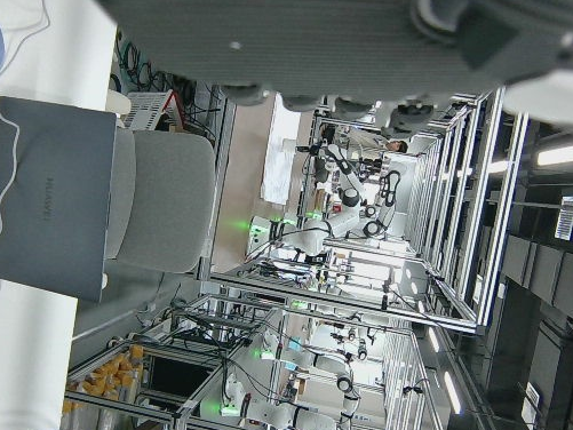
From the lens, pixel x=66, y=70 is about 986mm away.
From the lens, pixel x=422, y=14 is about 87mm away.
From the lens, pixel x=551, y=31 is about 78mm away.
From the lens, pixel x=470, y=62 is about 92mm away.
